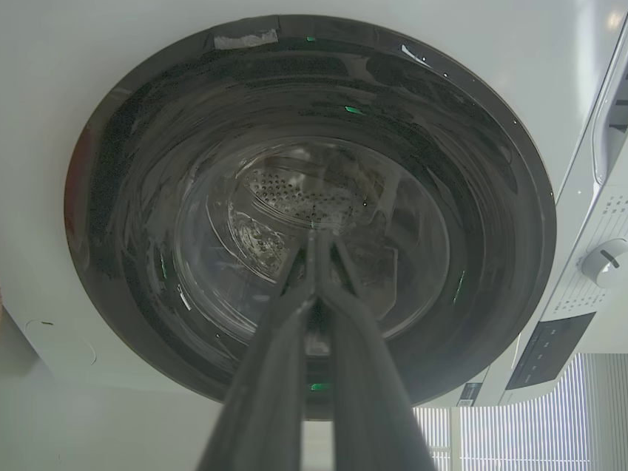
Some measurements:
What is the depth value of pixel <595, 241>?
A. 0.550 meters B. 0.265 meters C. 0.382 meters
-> C.
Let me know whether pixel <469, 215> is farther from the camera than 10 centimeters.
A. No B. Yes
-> B.
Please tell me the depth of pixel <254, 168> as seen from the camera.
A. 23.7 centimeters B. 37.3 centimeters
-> B.
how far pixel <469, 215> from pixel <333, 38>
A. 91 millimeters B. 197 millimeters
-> B.
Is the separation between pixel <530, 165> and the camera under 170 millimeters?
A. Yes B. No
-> B.
